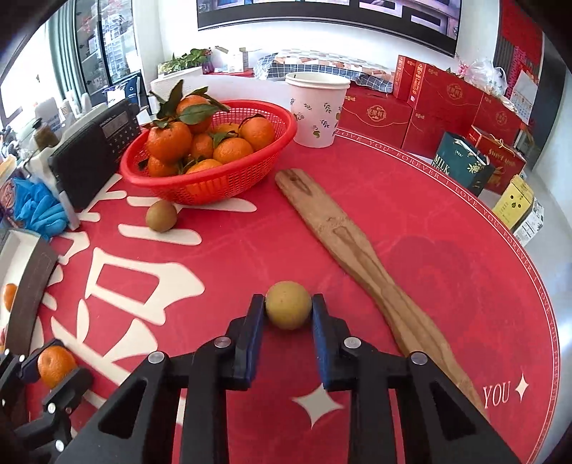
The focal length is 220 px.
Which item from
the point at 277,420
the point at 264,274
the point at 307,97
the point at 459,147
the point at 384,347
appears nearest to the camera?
the point at 277,420

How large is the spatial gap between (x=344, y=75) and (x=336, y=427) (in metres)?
1.456

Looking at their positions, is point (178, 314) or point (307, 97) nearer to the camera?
point (178, 314)

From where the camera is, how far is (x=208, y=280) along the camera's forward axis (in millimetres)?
145

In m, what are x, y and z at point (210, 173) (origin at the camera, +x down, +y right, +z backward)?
(-0.047, -0.052, -0.136)

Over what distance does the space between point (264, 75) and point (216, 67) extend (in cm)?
58.1

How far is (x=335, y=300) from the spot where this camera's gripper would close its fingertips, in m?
0.031

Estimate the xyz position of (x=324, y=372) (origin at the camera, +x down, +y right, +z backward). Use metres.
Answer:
(0.046, 0.013, -0.069)

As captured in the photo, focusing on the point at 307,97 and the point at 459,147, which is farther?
the point at 459,147

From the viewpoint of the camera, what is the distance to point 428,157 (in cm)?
104.1

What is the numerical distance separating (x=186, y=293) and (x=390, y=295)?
137 mm

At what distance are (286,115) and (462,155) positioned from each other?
3.356 ft

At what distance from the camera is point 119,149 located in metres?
0.226

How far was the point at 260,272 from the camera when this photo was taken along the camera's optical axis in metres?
0.150

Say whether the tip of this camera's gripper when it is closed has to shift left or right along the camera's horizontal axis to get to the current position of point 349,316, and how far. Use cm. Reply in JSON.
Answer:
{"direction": "right", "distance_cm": 3.8}

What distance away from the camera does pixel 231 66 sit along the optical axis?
1.157m

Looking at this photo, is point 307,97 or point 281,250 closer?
point 281,250

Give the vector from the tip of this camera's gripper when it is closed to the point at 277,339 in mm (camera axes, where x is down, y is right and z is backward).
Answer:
(20, -7, 7)

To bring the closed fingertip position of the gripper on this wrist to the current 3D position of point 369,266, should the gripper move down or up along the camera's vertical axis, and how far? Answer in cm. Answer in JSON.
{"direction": "up", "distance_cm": 2.1}

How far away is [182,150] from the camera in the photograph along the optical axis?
0.168m

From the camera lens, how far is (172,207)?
0.534 ft

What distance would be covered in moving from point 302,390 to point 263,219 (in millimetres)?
129

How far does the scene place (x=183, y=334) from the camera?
121 mm

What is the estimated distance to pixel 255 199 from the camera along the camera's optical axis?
192 mm

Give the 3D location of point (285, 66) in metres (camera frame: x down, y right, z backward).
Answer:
(-1.056, -0.012, -0.994)

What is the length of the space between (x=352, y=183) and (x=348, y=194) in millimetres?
19

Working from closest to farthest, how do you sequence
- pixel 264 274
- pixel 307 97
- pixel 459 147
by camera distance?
pixel 264 274 → pixel 307 97 → pixel 459 147
